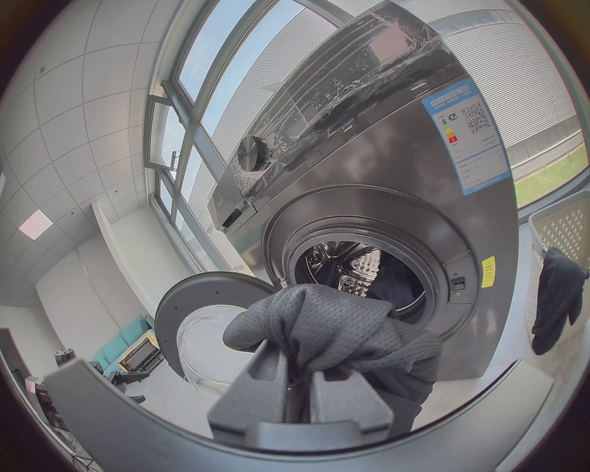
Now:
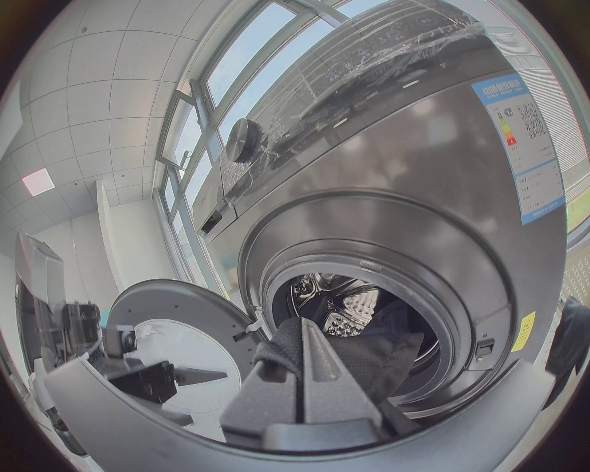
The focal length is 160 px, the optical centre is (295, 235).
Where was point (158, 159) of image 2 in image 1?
[146, 165]
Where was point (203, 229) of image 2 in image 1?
[223, 224]
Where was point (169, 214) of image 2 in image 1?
[169, 215]
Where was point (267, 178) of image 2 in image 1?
[278, 181]
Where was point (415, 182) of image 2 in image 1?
[382, 176]
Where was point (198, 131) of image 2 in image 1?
[182, 129]
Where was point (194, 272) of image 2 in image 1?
[206, 264]
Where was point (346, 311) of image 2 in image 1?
[354, 272]
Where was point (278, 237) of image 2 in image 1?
[292, 221]
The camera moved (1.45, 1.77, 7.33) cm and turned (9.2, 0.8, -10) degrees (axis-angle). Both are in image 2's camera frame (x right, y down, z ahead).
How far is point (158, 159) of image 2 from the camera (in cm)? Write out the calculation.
Match in image 1: (146, 165)
Lens distortion: too large to triangulate
Depth by eye ≈ 209.1 cm
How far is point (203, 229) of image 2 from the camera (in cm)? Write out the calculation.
Match in image 1: (223, 224)
Lens distortion: too large to triangulate
Depth by eye ≈ 33.8 cm
